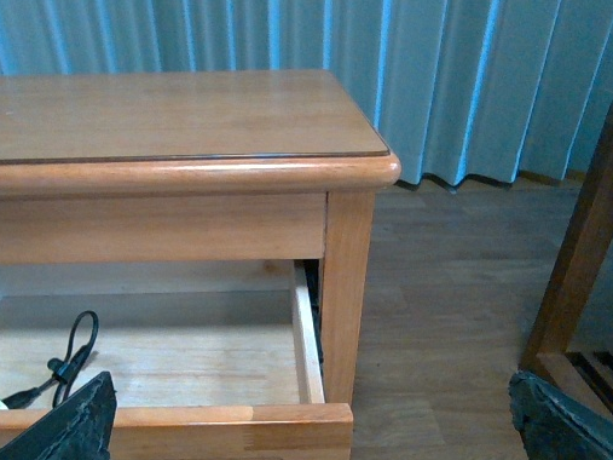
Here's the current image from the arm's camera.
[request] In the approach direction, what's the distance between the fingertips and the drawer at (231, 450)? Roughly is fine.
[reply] ~12 cm
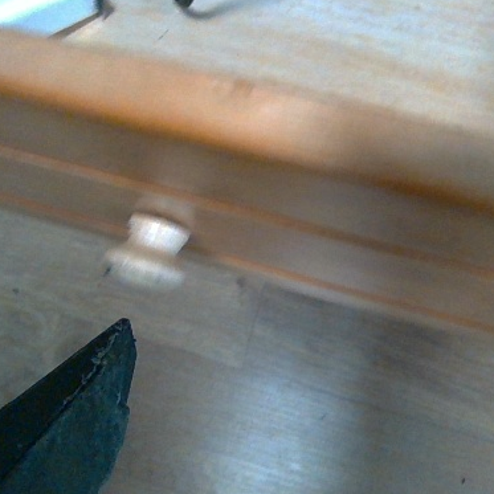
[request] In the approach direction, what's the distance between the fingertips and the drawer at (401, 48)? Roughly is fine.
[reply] ~15 cm
